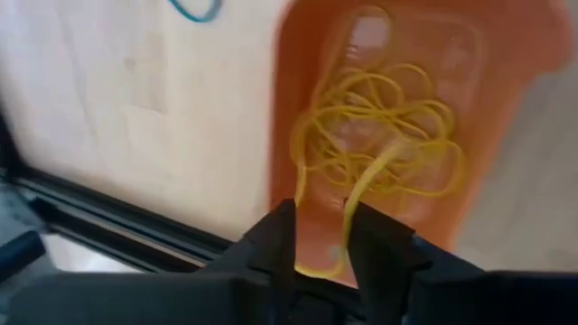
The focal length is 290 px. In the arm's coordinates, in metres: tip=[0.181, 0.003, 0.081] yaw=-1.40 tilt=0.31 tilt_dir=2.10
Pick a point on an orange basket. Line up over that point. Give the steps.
Orange basket: pixel (484, 44)
Going straight down, the gripper lands at: (347, 137)
Offset right in the picture ≈ 0.063 m
Offset up in the picture ≈ 0.056 m
Picture right, in the arm's axes = (cos(yaw), sin(yaw)) = (cos(-1.40), sin(-1.40)) = (0.170, -0.985)
Picture up, in the arm's axes = (-sin(yaw), cos(yaw)) = (0.985, 0.170)
Move = offset right × picture right + offset up × picture up = 0.063 × (0.170, -0.985) + 0.056 × (0.985, 0.170) = (0.066, -0.053) m
Goal = tip + move = (0.181, 0.003) + (0.066, -0.053) = (0.247, -0.050) m
Length of the move = √(0.066² + (-0.053)²) = 0.085 m
Already lined up (within 0.02 m)? 0.085 ≥ 0.02, so no
